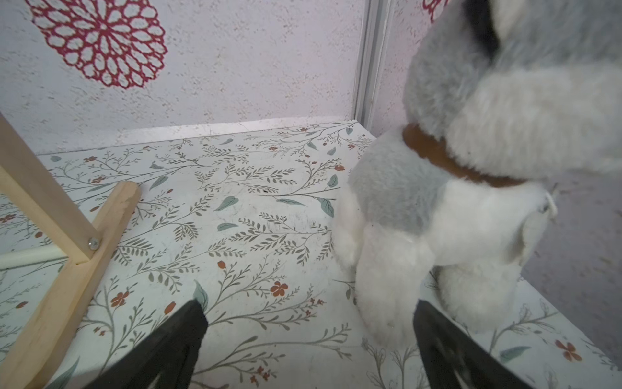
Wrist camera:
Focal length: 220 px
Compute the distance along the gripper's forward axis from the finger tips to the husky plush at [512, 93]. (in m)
Along the gripper's pointing direction, the husky plush at [512, 93] lies ahead of the fingertips by 0.03 m.
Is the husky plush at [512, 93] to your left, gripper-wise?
no
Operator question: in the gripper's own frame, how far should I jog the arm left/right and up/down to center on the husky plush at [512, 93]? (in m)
To line the gripper up with the husky plush at [512, 93] in its own frame, it should move 0.08 m right and 0.08 m up.
